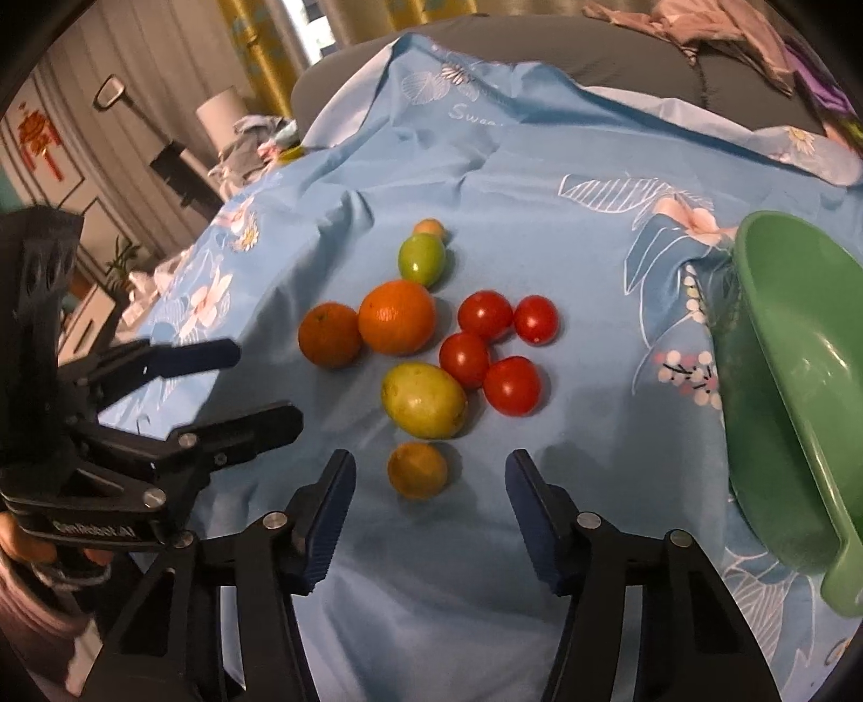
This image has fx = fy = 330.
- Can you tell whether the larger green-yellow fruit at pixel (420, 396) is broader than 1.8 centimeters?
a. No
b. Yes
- b. Yes
